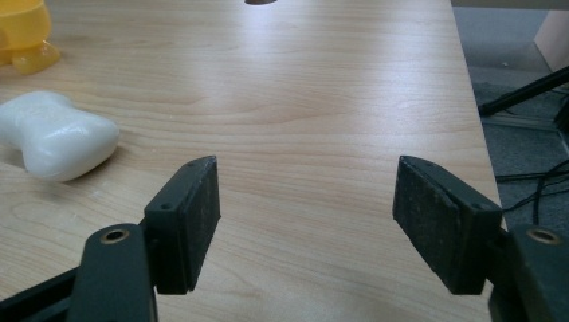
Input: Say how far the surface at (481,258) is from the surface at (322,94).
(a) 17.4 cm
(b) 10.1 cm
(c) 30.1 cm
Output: a
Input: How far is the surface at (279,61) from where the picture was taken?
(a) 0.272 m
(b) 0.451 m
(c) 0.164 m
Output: a
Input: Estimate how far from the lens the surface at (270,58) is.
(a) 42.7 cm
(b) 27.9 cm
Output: b
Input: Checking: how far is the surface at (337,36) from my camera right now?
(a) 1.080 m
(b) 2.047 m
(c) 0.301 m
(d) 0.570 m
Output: c
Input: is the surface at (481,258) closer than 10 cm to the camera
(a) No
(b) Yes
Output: b
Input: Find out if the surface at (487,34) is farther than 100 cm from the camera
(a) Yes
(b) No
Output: a
